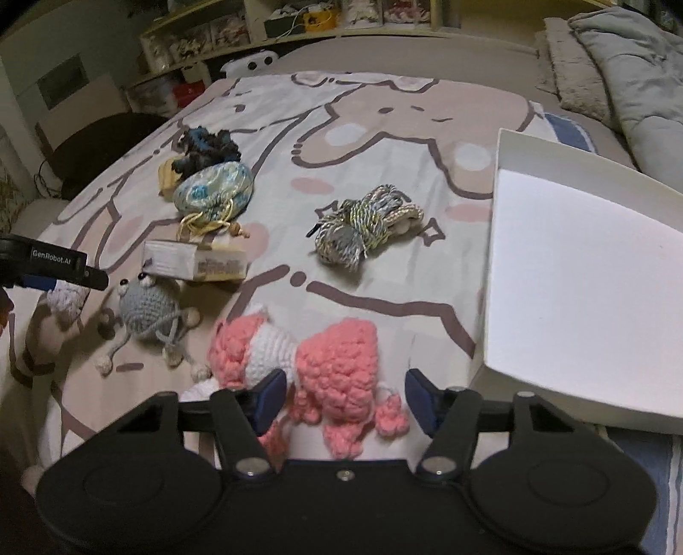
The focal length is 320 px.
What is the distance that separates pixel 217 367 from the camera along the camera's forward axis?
0.168 m

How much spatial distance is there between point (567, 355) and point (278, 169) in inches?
13.50

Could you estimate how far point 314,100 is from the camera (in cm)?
46.7

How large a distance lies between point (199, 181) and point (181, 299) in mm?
136

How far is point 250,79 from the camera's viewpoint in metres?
0.570

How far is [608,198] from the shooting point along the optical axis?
26.2 cm

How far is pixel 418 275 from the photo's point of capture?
9.56 inches

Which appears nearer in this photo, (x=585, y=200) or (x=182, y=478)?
(x=182, y=478)

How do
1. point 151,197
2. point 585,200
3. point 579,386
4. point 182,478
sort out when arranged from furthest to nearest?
1. point 151,197
2. point 585,200
3. point 579,386
4. point 182,478

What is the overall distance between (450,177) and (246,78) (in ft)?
1.864

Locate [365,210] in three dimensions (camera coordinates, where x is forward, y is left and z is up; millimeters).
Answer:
(248, -13, 69)

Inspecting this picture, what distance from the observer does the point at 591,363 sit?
0.174 meters

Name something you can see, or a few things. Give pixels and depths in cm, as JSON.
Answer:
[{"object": "cartoon-print blanket", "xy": [384, 141], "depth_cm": 36.3}, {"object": "pink crochet toy", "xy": [337, 358], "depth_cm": 16.1}, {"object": "white tray", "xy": [576, 273], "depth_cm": 22.0}, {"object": "grey crochet frog", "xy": [147, 309], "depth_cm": 19.5}, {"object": "floral drawstring pouch", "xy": [215, 188], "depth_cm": 29.2}, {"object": "small printed box", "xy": [197, 263], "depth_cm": 19.0}]

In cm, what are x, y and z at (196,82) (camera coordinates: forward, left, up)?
(115.2, 74.3, 104.1)

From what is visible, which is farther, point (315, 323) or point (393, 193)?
point (393, 193)

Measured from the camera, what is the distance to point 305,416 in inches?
6.95

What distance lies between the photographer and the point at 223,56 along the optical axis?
3.357 ft

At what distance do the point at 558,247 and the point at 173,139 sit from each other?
1.891 ft
